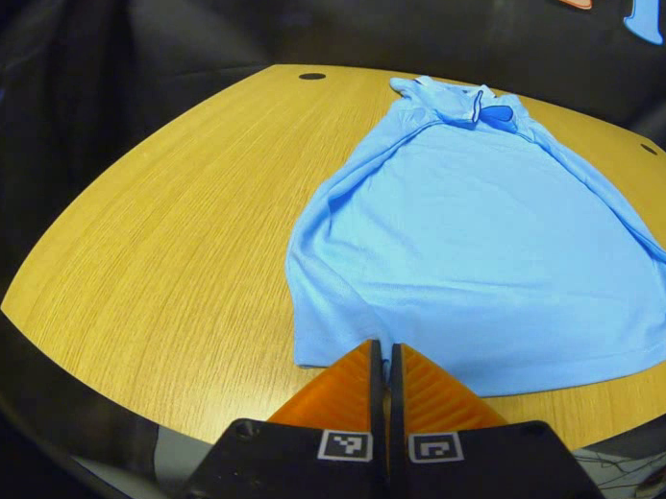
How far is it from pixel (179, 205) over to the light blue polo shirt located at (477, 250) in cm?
Approximately 24 centimetres.

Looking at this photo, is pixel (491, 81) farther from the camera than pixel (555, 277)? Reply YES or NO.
YES.

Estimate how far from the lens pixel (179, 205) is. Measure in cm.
Approximately 24 centimetres.

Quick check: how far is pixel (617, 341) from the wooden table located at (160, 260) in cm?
Approximately 33 centimetres.

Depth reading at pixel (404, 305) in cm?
Approximately 17 centimetres.

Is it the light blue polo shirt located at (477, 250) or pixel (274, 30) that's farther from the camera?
Pixel (274, 30).

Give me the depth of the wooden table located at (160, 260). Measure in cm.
Approximately 20 centimetres.

